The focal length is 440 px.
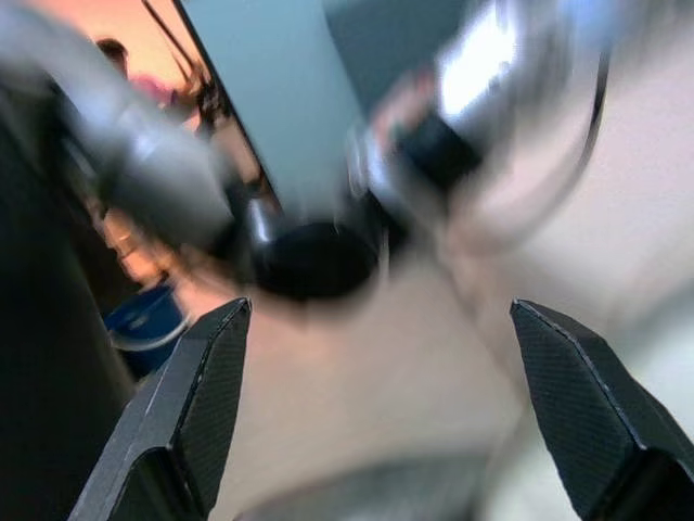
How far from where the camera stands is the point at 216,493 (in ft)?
0.278

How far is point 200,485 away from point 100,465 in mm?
16

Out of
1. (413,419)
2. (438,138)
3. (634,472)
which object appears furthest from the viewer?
(413,419)

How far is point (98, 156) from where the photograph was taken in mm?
248

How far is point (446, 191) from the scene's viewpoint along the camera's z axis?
0.249 metres

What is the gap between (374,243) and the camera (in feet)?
0.828

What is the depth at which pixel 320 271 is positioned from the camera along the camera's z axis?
25.4cm

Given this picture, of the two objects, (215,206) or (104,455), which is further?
(215,206)

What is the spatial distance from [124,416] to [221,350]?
0.021 metres

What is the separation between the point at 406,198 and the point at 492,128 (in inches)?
2.39

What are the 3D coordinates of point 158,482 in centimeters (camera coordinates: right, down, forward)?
(-2.7, 3.3, 6.4)

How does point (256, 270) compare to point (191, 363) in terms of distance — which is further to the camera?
point (256, 270)

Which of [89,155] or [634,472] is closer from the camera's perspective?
[634,472]

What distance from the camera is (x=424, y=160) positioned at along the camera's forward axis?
24.4cm

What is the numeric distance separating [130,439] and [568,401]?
76 millimetres

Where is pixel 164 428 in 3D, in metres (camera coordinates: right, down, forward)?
(-0.028, 0.026, 0.067)

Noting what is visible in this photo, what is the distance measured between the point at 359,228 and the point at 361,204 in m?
0.015

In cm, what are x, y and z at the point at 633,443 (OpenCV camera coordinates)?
(4.2, 2.8, 6.4)

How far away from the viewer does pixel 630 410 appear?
7.0 centimetres

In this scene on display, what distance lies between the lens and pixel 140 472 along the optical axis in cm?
6.2

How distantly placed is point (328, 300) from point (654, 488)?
204mm

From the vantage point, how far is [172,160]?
255mm

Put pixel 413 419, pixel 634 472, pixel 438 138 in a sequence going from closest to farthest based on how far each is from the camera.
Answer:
pixel 634 472
pixel 438 138
pixel 413 419
